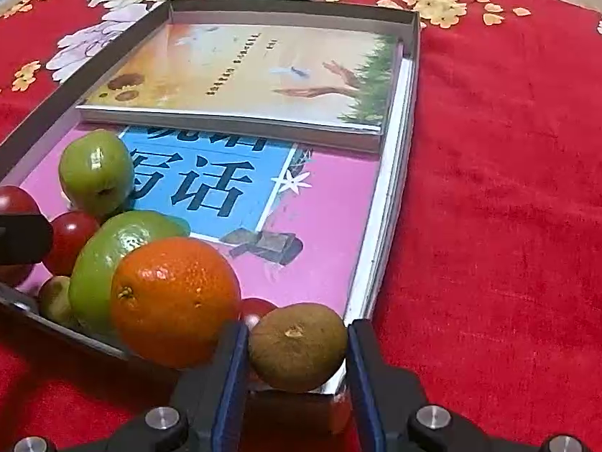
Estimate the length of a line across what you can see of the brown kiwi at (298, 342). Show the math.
Real size ≈ 2.4 cm
Edges: (298, 303), (298, 393)
Size in pixels = 393 - 303 = 90 px
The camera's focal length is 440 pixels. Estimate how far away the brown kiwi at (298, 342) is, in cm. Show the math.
Depth = focal length * real size / size in pixels = 440 * 2.4 / 90 = 11.7 cm
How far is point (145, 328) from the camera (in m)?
0.12
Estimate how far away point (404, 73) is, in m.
0.28
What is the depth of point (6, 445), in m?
0.14
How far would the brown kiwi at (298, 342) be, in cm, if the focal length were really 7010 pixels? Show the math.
Depth = focal length * real size / size in pixels = 7010 * 2.4 / 90 = 186.9 cm
